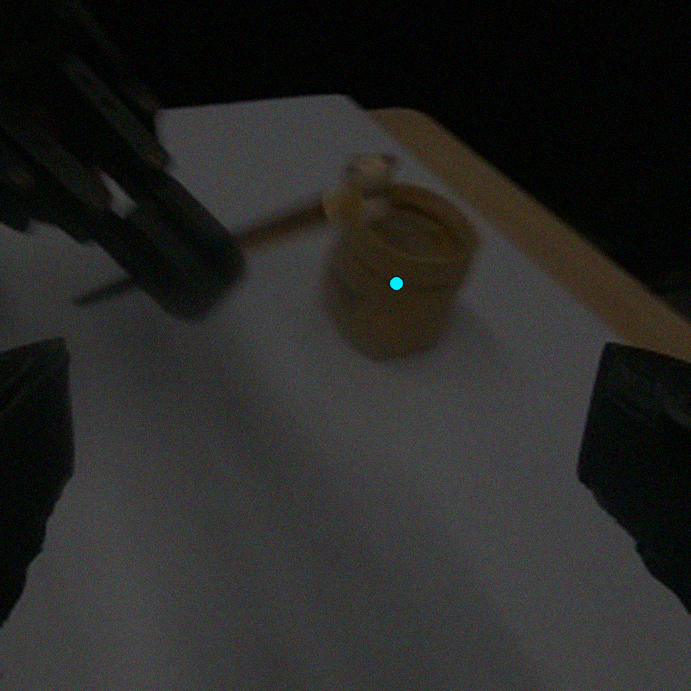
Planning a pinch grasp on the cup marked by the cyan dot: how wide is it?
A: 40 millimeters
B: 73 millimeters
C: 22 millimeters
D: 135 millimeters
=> B
